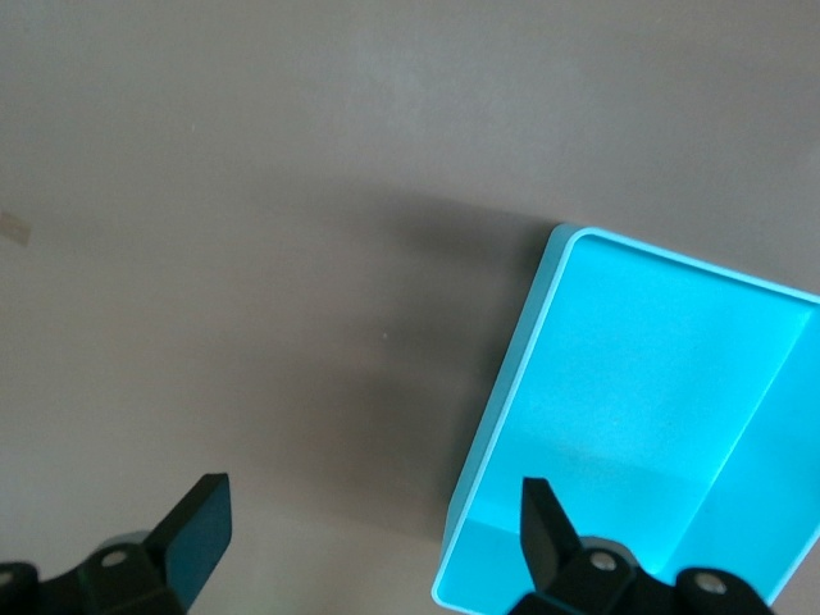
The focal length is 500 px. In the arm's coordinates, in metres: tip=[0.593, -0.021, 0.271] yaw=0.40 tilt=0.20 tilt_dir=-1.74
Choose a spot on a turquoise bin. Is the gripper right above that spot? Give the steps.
Turquoise bin: pixel (656, 390)
Where the gripper would land: (431, 290)
Gap right in the picture ≈ 0.195 m
Gap up in the picture ≈ -0.085 m
Picture right, in the arm's axes = (cos(yaw), sin(yaw)) = (cos(0.40), sin(0.40)) = (0.921, 0.389)
Picture up, in the arm's axes = (-sin(yaw), cos(yaw)) = (-0.389, 0.921)
Move = gap right × picture right + gap up × picture up = 0.195 × (0.921, 0.389) + (-0.085) × (-0.389, 0.921) = (0.213, -0.002) m
Goal = tip + move = (0.593, -0.021) + (0.213, -0.002) = (0.806, -0.023) m
Distance to move = √(0.213² + (-0.002)²) = 0.213 m
Lined up (within 0.02 m)? 0.213 ≥ 0.02, so no
